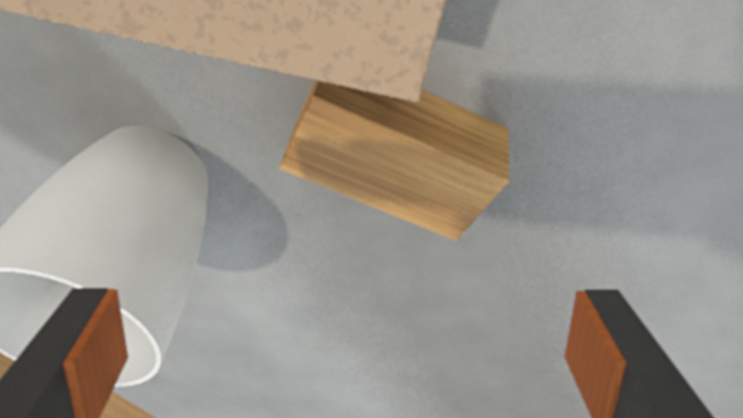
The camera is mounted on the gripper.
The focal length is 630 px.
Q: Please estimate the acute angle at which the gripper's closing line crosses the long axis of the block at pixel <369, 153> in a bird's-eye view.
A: 22°.
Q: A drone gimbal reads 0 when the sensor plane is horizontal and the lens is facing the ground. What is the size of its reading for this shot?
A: 48°.
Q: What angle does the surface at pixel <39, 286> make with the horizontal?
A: 86°.
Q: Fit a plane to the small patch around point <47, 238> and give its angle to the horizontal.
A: 88°.
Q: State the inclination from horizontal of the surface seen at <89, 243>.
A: 88°.
